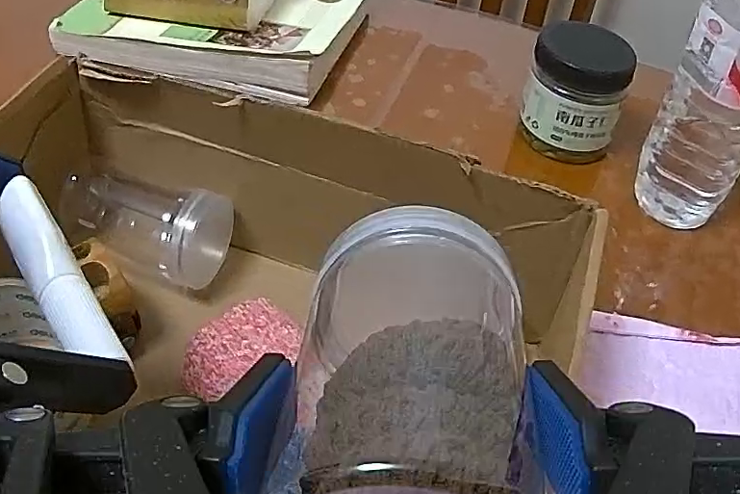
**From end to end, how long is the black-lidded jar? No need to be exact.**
Best guess, 100 millimeters.

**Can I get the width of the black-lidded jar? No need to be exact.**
Around 65 millimeters across.

